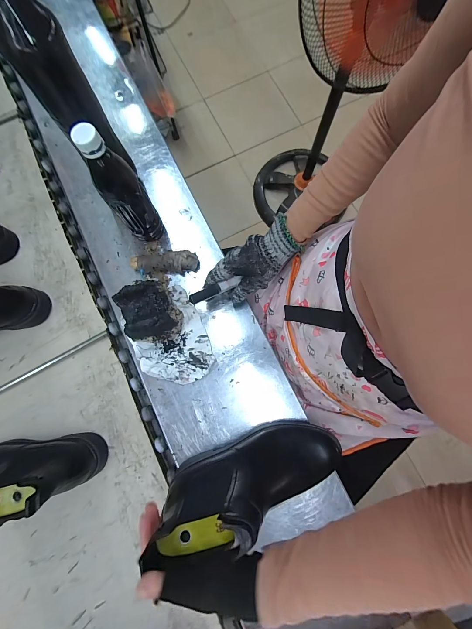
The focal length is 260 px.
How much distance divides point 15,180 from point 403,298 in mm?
760

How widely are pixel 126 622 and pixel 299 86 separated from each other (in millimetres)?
2176

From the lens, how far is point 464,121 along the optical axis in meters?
0.15

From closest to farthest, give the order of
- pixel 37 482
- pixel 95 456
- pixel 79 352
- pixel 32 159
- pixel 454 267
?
pixel 454 267 → pixel 37 482 → pixel 95 456 → pixel 79 352 → pixel 32 159

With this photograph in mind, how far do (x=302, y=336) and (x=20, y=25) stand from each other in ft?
1.58

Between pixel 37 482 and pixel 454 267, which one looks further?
pixel 37 482

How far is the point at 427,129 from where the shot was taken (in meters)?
0.17

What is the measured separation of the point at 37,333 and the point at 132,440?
279 millimetres

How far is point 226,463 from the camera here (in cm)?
37.1

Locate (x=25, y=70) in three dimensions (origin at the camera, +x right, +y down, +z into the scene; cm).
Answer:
(-24.6, -28.6, 30.7)

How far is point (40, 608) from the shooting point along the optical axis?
42.1cm

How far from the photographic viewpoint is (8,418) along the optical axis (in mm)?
477

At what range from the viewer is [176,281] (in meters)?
0.49

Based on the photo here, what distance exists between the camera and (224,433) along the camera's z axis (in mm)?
440

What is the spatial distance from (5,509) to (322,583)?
38.5 centimetres

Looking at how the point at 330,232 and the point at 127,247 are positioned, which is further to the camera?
the point at 127,247

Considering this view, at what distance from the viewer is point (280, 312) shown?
46.8 cm

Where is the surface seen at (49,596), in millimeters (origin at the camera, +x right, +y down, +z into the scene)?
(-302, 457, 424)

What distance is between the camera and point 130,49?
42.22 inches

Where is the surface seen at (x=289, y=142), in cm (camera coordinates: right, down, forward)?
(27.7, -88.4, 134.9)

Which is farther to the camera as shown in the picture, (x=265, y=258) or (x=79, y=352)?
(x=79, y=352)

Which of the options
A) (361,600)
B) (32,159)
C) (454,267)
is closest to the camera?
(454,267)

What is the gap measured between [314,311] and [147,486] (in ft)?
1.35
